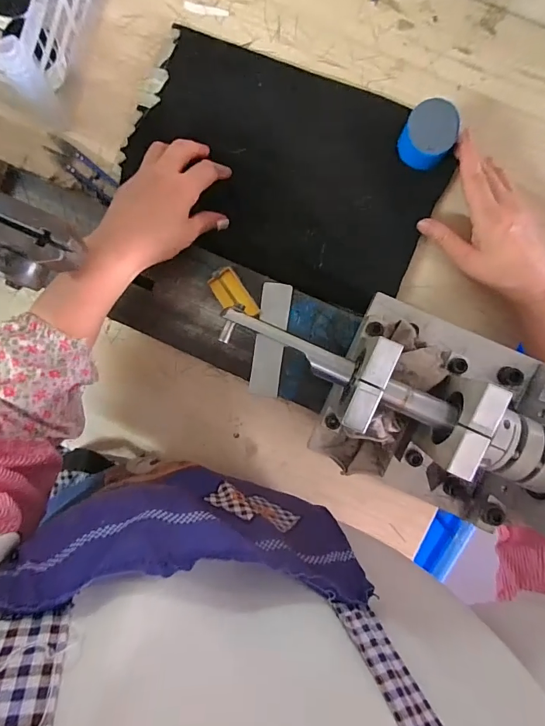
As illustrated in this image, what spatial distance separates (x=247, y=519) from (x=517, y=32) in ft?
1.73

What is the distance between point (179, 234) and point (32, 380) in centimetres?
17.2

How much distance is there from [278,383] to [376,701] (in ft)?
0.80

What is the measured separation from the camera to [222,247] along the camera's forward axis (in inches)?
16.41

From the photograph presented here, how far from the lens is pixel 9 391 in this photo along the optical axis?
29.4 cm

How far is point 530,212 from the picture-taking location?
404 mm

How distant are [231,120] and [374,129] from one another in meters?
0.15

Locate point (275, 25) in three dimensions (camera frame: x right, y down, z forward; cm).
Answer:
(0.3, -34.8, 40.7)

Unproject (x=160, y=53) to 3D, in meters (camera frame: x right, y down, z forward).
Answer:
(-0.117, -0.322, 0.410)

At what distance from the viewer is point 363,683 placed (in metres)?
0.20

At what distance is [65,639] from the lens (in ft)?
0.55

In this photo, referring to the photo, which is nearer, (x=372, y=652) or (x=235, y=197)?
(x=372, y=652)

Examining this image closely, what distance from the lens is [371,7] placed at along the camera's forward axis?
399 mm

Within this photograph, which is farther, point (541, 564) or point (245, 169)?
point (245, 169)

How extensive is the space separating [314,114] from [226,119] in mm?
92

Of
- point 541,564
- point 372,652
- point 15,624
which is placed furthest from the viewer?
point 541,564

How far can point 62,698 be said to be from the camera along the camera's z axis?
15.0cm

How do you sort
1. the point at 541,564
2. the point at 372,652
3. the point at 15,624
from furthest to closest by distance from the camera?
1. the point at 541,564
2. the point at 372,652
3. the point at 15,624

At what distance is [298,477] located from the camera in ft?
1.41

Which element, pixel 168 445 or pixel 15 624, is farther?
pixel 168 445

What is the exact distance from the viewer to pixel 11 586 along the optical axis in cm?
18.9

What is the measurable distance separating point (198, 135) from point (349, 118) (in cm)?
15.7

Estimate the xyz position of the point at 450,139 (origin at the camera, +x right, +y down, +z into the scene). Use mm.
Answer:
(162, -203, 358)
